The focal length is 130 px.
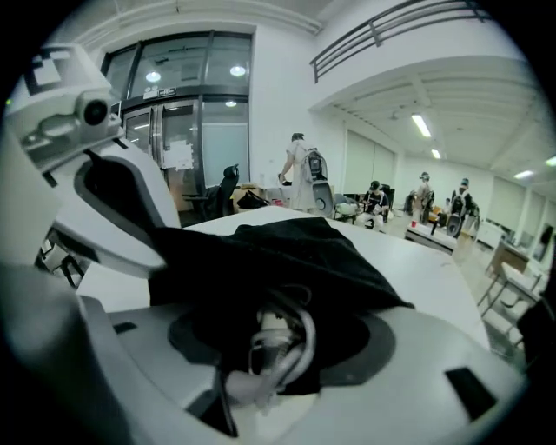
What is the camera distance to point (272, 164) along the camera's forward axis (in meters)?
2.378

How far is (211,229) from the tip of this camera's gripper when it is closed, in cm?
33.0

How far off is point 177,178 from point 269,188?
1793 millimetres

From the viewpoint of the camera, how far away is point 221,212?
4.847 ft

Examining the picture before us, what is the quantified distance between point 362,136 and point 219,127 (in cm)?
379.0

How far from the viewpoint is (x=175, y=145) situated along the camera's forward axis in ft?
5.881

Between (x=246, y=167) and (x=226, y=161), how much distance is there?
1.366 feet

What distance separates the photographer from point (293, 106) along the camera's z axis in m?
2.058

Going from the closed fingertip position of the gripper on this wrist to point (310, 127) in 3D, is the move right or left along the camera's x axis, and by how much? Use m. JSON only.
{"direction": "right", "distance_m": 0.662}

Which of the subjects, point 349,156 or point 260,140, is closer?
point 260,140

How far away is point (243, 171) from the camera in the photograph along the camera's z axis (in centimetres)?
252.3

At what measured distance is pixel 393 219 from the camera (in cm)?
362.1

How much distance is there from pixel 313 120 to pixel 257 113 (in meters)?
1.178

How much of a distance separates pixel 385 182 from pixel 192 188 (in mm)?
6094

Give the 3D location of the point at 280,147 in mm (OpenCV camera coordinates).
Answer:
(19, -1483, 2299)

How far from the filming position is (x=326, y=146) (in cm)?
262.2

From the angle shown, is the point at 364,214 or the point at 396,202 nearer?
the point at 364,214

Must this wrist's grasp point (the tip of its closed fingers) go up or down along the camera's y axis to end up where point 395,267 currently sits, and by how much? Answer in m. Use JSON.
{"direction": "down", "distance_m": 0.032}

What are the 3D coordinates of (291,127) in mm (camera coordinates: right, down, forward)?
(240, -1905, 2215)

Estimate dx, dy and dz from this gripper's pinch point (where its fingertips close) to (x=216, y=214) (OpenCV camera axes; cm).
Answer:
(-71.4, -17.4, 132.4)

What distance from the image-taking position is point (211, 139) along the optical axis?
6.774 ft

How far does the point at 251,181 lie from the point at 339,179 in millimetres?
2176

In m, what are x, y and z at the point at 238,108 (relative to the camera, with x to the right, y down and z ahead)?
(-0.798, -2.290, 2.014)

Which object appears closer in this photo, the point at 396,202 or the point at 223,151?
the point at 223,151

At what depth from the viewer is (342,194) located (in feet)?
11.081

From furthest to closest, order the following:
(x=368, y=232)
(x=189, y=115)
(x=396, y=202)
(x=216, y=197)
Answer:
(x=396, y=202)
(x=189, y=115)
(x=216, y=197)
(x=368, y=232)

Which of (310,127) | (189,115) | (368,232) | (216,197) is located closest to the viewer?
(368,232)
